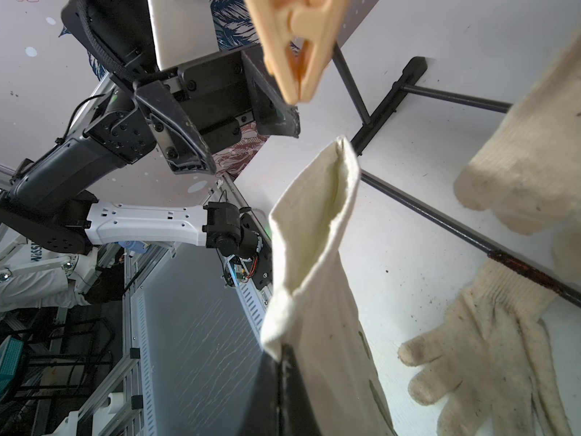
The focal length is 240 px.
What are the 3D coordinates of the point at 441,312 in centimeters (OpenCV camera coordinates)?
(20.3, 11.9, 34.6)

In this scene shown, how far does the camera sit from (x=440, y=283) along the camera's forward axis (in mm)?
358

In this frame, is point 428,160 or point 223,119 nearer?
point 223,119

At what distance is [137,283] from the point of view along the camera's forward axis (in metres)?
0.83

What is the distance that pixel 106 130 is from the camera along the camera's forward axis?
0.853 ft

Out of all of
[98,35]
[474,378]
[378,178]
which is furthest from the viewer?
[378,178]

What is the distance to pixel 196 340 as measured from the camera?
0.57 meters

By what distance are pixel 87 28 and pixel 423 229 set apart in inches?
18.24

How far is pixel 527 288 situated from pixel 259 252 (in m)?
0.43

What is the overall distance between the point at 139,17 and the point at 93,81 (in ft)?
1.50

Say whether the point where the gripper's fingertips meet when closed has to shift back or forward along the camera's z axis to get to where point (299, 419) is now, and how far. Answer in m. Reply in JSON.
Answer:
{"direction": "back", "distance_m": 0.033}

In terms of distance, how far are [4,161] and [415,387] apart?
2.875 feet

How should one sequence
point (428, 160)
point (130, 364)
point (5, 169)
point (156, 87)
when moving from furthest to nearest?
point (130, 364), point (5, 169), point (428, 160), point (156, 87)

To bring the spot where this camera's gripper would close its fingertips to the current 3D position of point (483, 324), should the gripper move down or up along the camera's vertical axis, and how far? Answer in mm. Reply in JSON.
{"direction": "down", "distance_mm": 70}

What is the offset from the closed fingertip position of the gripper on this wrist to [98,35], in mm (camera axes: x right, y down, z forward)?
(-166, -201, 111)

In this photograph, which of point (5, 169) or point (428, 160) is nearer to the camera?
point (428, 160)

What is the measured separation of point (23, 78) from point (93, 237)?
370mm

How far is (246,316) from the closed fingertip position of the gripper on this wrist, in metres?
0.46

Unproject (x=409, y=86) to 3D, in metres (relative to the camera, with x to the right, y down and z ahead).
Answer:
(0.231, -0.240, 0.492)

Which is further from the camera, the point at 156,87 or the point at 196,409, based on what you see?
the point at 196,409

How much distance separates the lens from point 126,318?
79.0cm

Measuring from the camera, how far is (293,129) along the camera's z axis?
0.18 metres

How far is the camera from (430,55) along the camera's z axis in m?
0.52

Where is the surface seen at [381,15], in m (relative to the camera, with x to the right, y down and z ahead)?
(0.235, -0.492, 0.649)

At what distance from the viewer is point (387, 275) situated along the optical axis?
400 mm

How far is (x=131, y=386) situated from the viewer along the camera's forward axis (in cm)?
63.4

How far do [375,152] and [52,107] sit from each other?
0.70 meters
